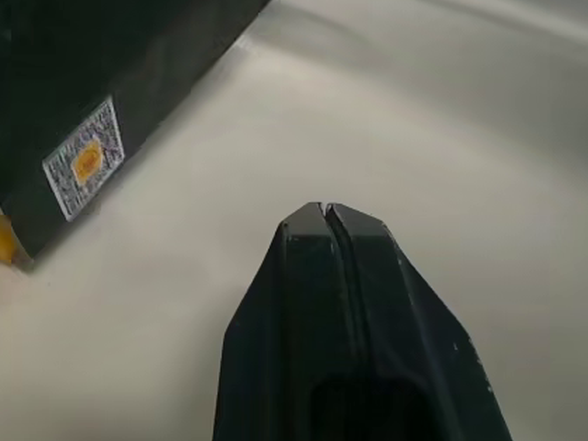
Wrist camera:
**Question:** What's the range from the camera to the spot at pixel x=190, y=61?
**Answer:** 7.2 inches

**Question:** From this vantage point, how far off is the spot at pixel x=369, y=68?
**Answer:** 8.9 inches

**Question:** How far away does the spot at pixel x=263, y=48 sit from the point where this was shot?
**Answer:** 8.8 inches

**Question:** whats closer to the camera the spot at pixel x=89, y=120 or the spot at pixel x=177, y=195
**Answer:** the spot at pixel x=89, y=120

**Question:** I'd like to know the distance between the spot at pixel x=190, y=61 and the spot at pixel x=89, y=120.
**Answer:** 2.0 inches

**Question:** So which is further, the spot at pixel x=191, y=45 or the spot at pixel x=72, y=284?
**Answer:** the spot at pixel x=191, y=45

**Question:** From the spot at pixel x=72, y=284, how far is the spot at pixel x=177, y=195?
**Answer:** 1.6 inches

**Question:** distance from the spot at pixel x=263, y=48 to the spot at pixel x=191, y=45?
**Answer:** 2.0 inches

